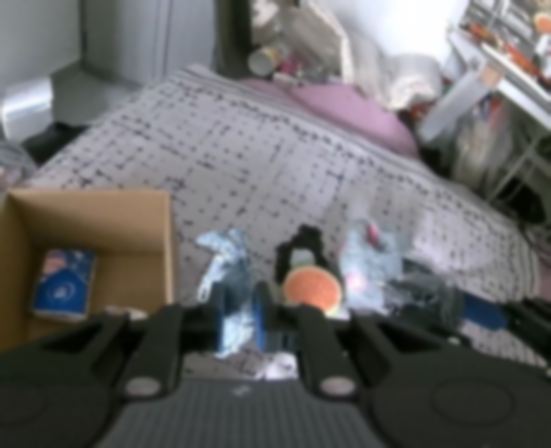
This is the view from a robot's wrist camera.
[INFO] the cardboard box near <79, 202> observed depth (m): 0.248
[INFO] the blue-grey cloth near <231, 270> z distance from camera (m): 0.151
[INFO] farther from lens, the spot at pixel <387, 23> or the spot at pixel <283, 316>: spot at pixel <387, 23>
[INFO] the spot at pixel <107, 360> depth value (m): 0.066
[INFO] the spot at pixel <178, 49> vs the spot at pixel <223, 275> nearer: spot at pixel <223, 275>
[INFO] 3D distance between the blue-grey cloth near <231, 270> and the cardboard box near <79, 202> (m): 0.180
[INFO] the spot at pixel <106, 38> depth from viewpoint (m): 1.144
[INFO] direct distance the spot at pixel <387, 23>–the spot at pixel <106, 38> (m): 1.140
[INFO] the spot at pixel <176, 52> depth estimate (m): 1.106
